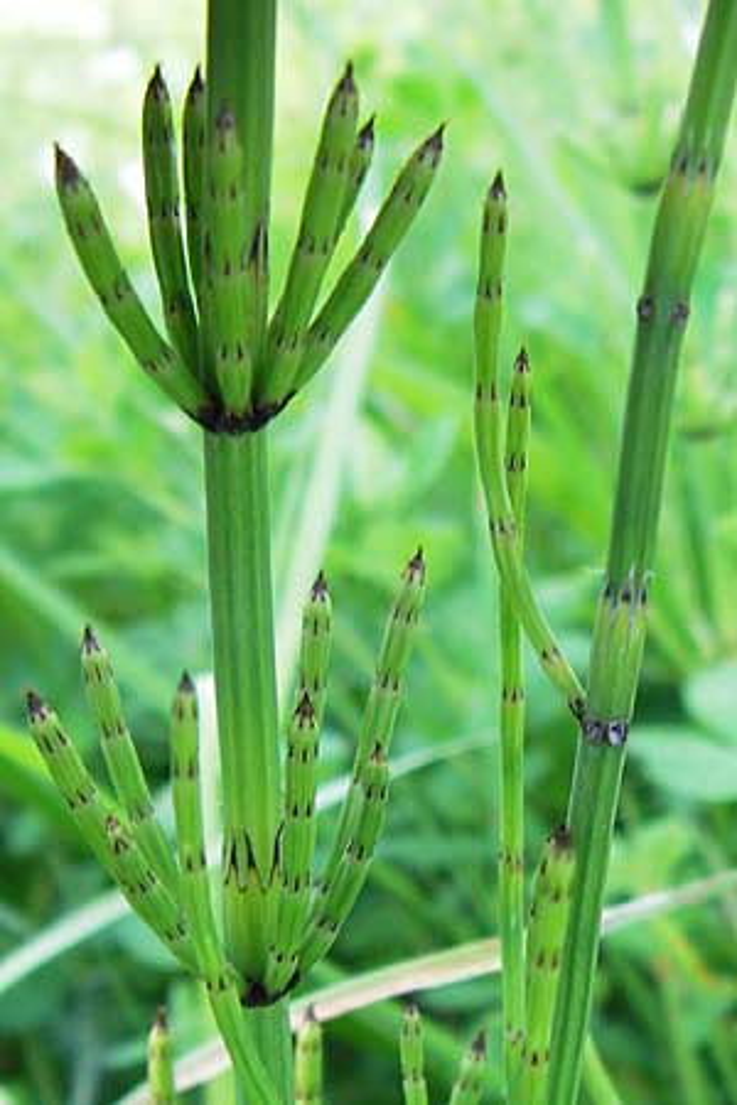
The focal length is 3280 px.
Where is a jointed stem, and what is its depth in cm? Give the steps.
Pixel: (244, 686)
Edge pixels: (234, 440), (254, 980)
Size in pixels = sqrt((254 - 234)^2 + (980 - 440)^2) = 540 px
Real size ≈ 3.0 cm
Depth = focal length * real size / size in pixels = 3280 * 3.0 / 540 = 18.2 cm
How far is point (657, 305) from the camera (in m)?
0.176
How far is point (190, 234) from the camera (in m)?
0.181
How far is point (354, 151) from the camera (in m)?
0.176
